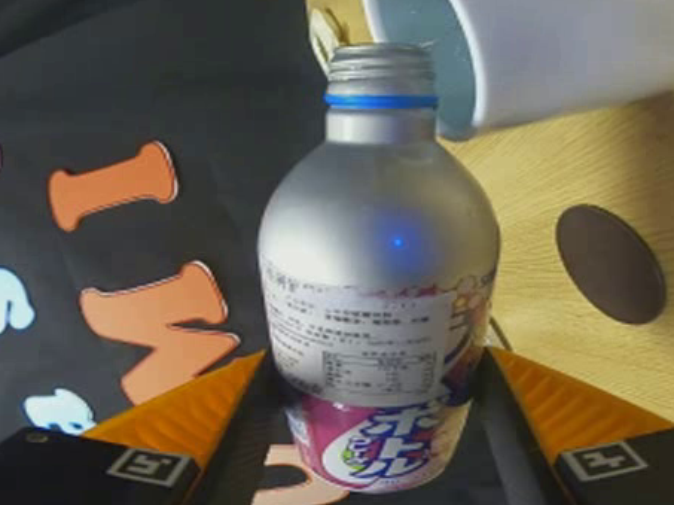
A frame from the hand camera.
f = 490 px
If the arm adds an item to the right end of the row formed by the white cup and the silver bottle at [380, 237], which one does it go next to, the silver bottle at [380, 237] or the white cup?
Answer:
the white cup
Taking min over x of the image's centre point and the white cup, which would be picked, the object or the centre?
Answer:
the centre
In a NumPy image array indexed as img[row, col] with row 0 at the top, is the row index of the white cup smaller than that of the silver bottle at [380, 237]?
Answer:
yes
